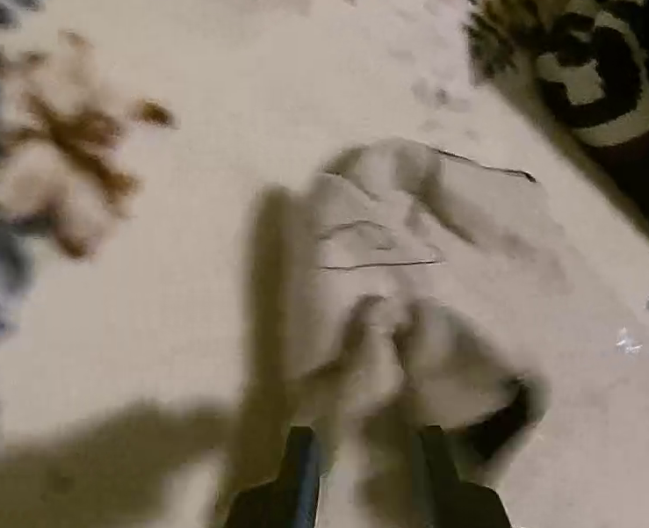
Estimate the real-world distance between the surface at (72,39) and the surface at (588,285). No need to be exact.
About 0.24 meters

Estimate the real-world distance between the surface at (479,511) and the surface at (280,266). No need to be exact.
About 0.11 meters

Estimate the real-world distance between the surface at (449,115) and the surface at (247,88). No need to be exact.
About 0.09 meters

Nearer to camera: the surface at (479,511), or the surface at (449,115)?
The surface at (479,511)

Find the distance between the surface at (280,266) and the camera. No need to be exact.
About 0.18 meters

